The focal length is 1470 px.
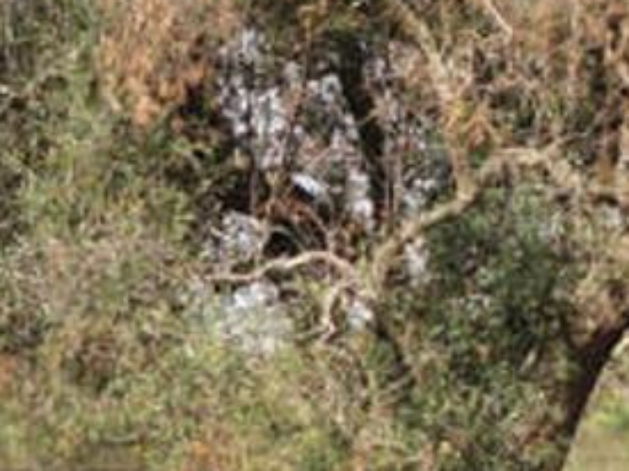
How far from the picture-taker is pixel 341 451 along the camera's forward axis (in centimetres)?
1005

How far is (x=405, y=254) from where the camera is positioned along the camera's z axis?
34.5 feet

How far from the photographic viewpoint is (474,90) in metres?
10.3

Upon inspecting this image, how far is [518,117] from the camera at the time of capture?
10.6 m

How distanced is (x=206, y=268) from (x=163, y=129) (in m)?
1.03

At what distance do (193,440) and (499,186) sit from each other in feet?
9.02

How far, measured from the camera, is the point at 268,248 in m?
11.8

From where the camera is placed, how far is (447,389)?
33.2 feet

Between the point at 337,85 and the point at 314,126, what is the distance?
0.40 metres

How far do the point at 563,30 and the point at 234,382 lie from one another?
3.30 meters

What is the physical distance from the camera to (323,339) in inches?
393

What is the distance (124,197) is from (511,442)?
10.5ft

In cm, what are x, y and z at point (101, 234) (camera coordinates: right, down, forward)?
(-141, -1, 1002)

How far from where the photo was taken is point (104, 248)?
965 centimetres

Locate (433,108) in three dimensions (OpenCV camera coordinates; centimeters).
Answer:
(88, -94, 1083)

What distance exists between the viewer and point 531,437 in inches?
430

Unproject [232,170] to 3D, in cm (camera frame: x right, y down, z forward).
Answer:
(-62, -50, 1140)

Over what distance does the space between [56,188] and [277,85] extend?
2282 millimetres
